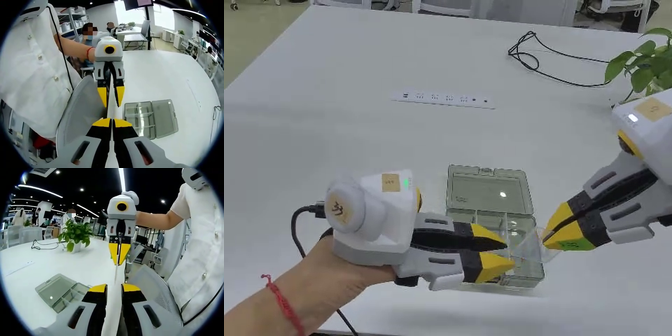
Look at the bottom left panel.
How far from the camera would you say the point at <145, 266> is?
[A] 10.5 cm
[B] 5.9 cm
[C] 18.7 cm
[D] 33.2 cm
D
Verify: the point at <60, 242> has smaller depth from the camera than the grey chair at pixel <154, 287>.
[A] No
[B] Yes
A
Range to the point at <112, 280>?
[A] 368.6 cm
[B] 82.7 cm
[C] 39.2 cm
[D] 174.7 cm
C
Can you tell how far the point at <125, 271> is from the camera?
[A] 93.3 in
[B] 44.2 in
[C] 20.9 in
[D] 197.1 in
C
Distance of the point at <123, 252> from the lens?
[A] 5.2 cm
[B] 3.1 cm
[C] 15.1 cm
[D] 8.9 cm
C
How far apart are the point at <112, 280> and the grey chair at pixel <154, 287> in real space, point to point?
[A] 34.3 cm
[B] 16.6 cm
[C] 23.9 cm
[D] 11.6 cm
C
